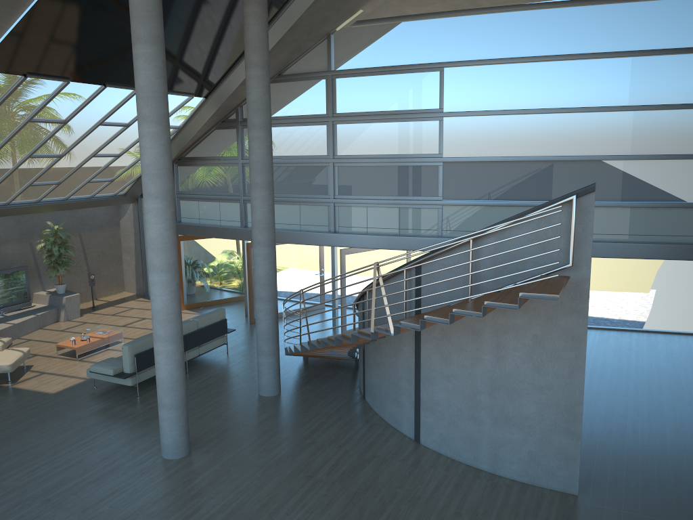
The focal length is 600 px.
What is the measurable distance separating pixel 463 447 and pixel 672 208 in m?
6.63

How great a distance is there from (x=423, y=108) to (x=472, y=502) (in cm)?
794

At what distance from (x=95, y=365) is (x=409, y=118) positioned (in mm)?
7613

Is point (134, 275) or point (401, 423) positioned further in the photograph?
point (134, 275)

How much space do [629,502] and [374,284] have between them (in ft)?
12.7

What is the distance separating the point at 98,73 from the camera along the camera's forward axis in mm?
9986

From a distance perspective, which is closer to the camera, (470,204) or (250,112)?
(250,112)

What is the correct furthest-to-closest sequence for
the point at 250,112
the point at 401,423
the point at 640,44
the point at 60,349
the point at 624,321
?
the point at 624,321 > the point at 60,349 > the point at 640,44 > the point at 250,112 > the point at 401,423

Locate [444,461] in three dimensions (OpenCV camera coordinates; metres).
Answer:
(1.28, 2.64, 7.87)

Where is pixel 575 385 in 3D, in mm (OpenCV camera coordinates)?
(2611, 1431, 6841)

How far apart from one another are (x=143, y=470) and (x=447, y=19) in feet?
31.7

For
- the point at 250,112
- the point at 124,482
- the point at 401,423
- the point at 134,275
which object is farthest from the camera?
the point at 134,275

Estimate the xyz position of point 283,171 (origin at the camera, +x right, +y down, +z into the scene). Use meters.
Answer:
(-1.45, -2.05, 13.92)

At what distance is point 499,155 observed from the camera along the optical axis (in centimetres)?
1191

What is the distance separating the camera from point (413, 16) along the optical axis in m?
12.0

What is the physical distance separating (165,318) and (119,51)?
15.5 ft

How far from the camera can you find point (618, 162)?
37.2 feet

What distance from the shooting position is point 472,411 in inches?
299

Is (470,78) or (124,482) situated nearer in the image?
(124,482)

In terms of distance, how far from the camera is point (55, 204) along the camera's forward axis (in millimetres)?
14371

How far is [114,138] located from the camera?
1259 centimetres

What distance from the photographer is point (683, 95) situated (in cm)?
1084

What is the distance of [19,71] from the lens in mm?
8927
